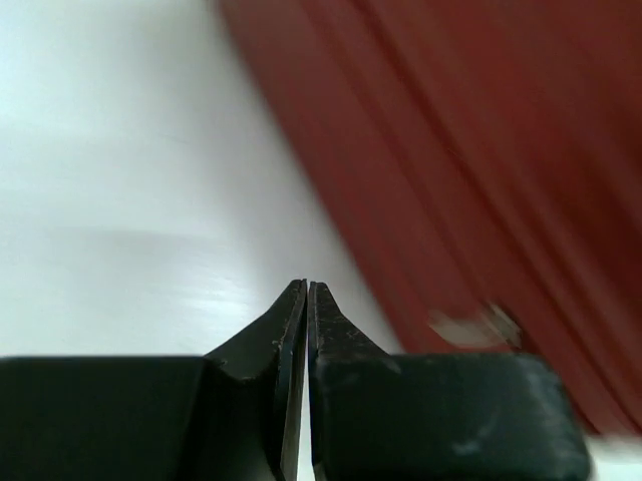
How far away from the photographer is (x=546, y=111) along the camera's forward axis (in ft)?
0.409

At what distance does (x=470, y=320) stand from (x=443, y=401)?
0.558 ft

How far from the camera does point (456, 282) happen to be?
187mm

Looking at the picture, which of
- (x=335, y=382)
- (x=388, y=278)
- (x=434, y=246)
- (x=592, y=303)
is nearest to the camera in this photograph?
(x=335, y=382)

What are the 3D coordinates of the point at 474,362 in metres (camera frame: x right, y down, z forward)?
(0.013, 0.010, 0.033)

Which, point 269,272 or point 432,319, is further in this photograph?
point 269,272

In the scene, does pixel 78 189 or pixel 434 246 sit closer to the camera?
pixel 434 246

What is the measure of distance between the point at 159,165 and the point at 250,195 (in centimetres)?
6.5

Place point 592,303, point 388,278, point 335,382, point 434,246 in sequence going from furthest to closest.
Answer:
point 388,278 → point 434,246 → point 592,303 → point 335,382

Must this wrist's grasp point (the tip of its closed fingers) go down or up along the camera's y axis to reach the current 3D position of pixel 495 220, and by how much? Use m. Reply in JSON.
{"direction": "up", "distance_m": 0.026}

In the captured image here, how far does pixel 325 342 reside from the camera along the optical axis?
0.282 feet

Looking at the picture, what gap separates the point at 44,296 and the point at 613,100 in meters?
0.273

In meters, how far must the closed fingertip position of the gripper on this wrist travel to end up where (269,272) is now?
0.126

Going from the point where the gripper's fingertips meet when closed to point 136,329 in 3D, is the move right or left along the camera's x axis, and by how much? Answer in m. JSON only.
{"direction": "left", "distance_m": 0.105}

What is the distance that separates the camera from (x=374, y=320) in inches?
10.95

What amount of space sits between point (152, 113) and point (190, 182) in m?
0.061

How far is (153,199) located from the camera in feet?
0.855

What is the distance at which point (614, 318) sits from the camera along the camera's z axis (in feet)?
0.441

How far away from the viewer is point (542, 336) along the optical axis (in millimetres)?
158

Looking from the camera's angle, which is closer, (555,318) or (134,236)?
(555,318)

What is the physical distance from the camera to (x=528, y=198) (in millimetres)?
141

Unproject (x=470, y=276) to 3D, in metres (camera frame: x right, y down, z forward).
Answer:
(0.067, 0.014, 0.177)

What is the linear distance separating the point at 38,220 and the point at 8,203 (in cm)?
1.9

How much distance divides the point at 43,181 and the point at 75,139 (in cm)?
3.6

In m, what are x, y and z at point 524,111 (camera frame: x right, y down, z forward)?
(0.067, -0.045, 0.130)

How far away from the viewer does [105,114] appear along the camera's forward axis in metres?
0.270

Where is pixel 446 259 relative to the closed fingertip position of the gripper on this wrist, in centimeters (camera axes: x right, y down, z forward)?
(6.5, -1.0, 3.8)
